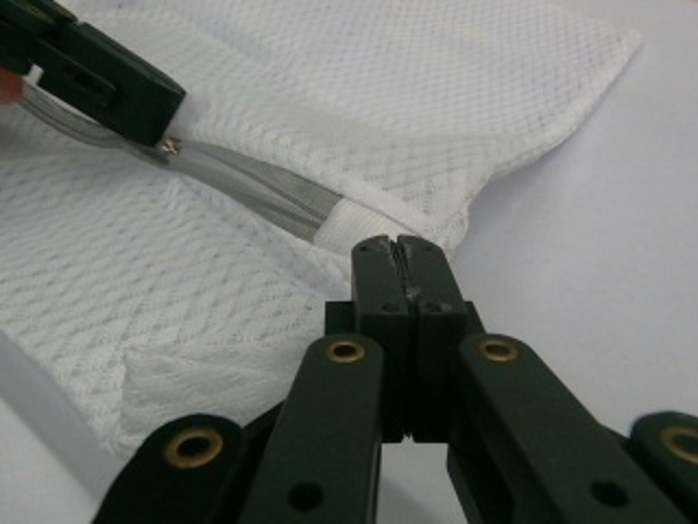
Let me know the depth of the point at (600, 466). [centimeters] 5.0 cm.
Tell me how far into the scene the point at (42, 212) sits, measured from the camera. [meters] 0.191 m.
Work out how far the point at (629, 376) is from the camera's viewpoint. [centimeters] 15.3 cm.
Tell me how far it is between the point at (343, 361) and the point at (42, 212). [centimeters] 17.3 cm.
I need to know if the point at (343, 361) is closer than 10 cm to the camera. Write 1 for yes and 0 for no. 1
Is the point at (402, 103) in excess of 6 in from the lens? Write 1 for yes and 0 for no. 1
